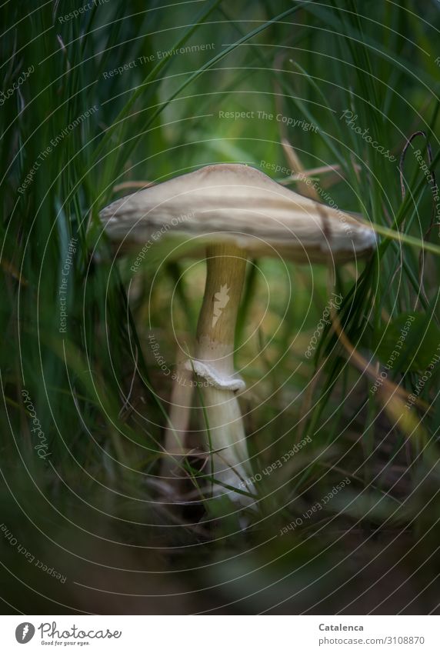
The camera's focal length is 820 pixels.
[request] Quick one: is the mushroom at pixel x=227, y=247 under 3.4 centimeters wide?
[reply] Nope.
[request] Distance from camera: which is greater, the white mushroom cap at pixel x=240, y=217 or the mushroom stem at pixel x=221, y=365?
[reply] The mushroom stem.
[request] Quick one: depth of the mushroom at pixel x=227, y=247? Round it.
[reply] About 25 centimeters.
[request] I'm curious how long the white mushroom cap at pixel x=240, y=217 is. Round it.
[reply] About 7 centimeters.
